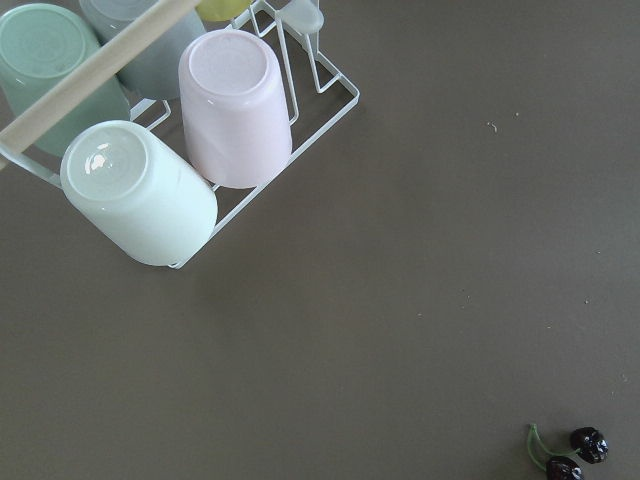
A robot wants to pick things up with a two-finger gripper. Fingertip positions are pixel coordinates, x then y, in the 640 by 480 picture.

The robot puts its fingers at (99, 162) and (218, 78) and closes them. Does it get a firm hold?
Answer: No

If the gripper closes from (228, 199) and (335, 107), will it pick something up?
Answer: No

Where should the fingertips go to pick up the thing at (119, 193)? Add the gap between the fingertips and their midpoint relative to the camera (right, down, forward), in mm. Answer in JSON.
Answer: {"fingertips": [[167, 124], [300, 79]], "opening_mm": 86, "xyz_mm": [-53, -87, 286]}

